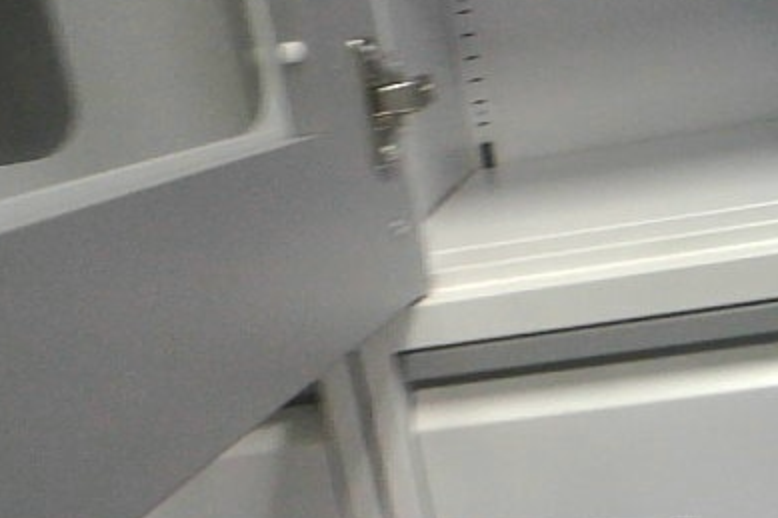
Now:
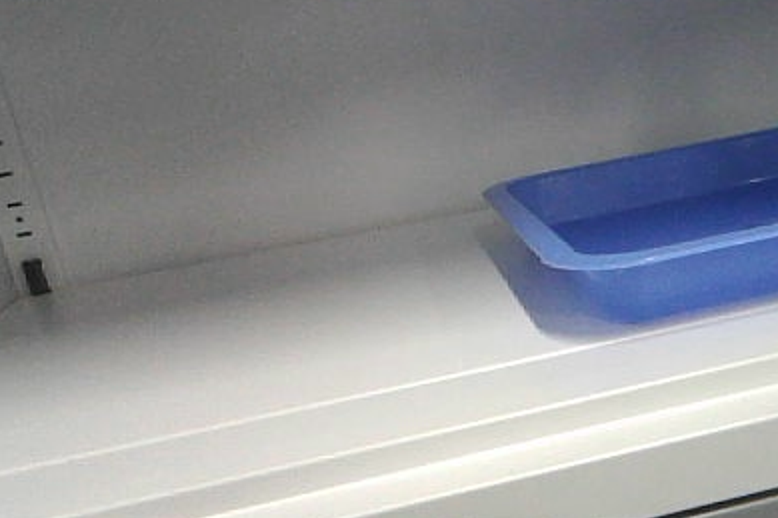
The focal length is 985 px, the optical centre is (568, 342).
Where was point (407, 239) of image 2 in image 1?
[761, 130]
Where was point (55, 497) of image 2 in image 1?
[597, 243]
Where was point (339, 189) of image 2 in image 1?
[708, 94]
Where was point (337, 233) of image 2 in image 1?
[703, 128]
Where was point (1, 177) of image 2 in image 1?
[478, 81]
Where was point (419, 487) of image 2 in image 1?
out of view
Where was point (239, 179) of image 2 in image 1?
[636, 85]
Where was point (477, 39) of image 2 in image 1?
out of view
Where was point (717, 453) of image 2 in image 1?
out of view
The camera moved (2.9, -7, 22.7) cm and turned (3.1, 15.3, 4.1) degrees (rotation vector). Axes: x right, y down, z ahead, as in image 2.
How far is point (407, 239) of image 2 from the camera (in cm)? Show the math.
Same point in image 1: (761, 130)
Lens distortion: small
With the camera's turn undone = (761, 130) rotated by (-3.1, -15.3, -4.1) degrees = (482, 184)
Disparity in x = 482 - 407 = 75 px
Pixels from centre = 482 - 568 = -86 px
Depth = (focal length * move right - pixels from centre * move ahead) / disparity = (985 * 2.9 - (-86) * 22.7) / 75 = (2856.5 - (-1952.2)) / 75 = 4808.7 / 75 = 64.1 cm
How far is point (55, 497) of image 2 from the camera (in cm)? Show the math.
Same point in image 1: (597, 243)
Lens distortion: small
With the camera's turn undone = (597, 243) rotated by (-3.1, -15.3, -4.1) degrees = (325, 303)
Disparity in x = 325 - 55 = 270 px
Pixels from centre = 325 - 568 = -243 px
Depth = (focal length * move right - pixels from centre * move ahead) / disparity = (985 * 2.9 - (-243) * 22.7) / 270 = (2856.5 - (-5516.1)) / 270 = 8372.6 / 270 = 31.0 cm
